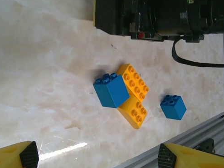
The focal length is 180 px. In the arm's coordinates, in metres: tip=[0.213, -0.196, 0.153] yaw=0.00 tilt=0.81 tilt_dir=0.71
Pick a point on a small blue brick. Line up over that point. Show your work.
Small blue brick: pixel (173, 107)
Where the gripper would land: (21, 119)
Gap right in the image ≈ 0.270 m
Gap up in the image ≈ 0.004 m
Image right, in the arm's axes = (cos(yaw), sin(yaw)) = (cos(0.00), sin(0.00)) = (1.000, 0.000)
Image up, in the arm's axes = (-sin(yaw), cos(yaw)) = (0.000, 1.000)
Move = gap right × image right + gap up × image up = 0.270 × (1.000, 0.000) + 0.004 × (0.000, 1.000) = (0.270, 0.004) m
New position = tip + move = (0.213, -0.196) + (0.270, 0.004) = (0.483, -0.192) m
Distance to move = √(0.270² + 0.004²) = 0.270 m
Lined up already (within 0.02 m)? 0.270 ≥ 0.02, so no
